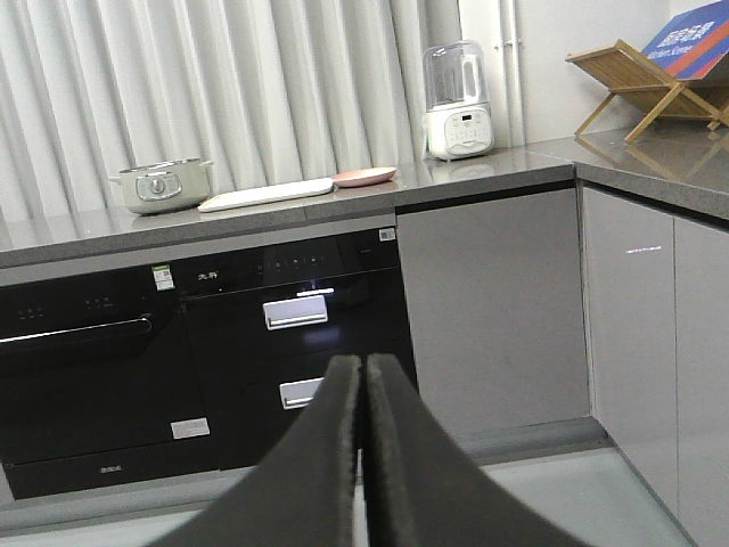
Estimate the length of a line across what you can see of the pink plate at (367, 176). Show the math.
True size ≈ 17.6 cm
Opposite edges: (334, 182), (395, 172)
Size in pixels = sqrt((395 - 334)^2 + (182 - 172)^2) = 62 px
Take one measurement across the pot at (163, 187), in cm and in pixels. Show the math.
True size ≈ 13.2 cm
Opposite edges: (160, 164), (167, 210)
Size in pixels = sqrt((167 - 160)^2 + (210 - 164)^2) = 47 px
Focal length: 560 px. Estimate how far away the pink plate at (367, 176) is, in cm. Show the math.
Distance = focal length * true size / size in pixels = 560 * 17.6 / 62 = 159.0 cm
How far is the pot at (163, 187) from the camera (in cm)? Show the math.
Distance = focal length * true size / size in pixels = 560 * 13.2 / 47 = 157.3 cm
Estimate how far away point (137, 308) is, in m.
1.489
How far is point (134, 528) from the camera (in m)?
1.607
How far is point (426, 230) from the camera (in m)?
1.453
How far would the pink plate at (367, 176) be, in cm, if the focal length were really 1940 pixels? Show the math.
Distance = focal length * true size / size in pixels = 1940 * 17.6 / 62 = 550.7 cm
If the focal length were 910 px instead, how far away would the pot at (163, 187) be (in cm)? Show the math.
Distance = focal length * true size / size in pixels = 910 * 13.2 / 47 = 255.6 cm
